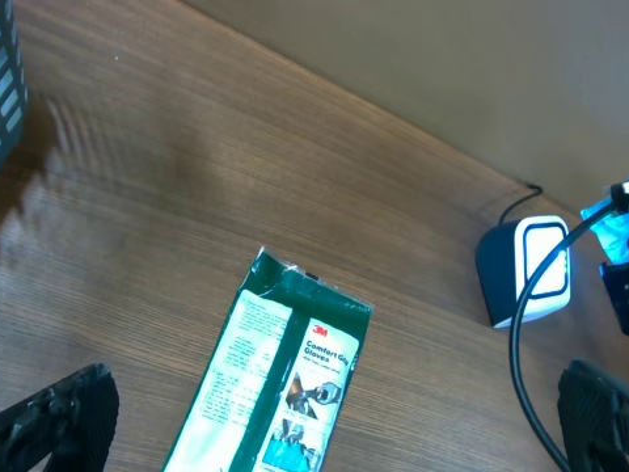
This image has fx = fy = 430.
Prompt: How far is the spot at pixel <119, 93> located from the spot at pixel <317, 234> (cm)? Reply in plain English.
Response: The estimated distance from the spot at pixel <317, 234> to the spot at pixel <119, 93> is 25.0 centimeters.

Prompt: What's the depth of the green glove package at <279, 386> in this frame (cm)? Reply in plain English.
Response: The camera sees the green glove package at <279, 386> at a depth of 39.2 centimeters.

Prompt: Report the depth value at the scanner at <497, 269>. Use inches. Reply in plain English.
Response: From where the picture was taken, the scanner at <497, 269> is about 19.1 inches away.

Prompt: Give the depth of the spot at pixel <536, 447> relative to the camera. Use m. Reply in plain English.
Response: Relative to the camera, the spot at pixel <536, 447> sits at a depth of 0.472 meters.

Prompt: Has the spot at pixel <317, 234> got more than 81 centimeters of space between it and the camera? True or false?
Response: false

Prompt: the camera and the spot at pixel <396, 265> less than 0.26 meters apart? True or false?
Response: false

